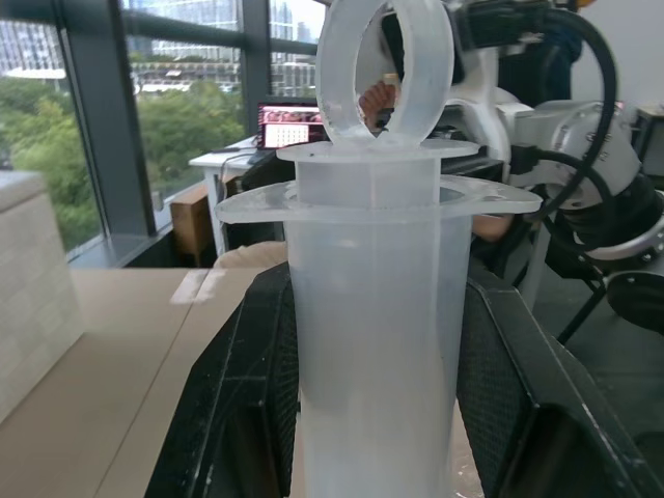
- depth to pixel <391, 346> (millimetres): 77
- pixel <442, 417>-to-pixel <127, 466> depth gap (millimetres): 214
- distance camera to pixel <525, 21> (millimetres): 181
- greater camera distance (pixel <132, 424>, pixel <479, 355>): pixel <132, 424>
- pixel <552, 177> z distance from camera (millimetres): 249
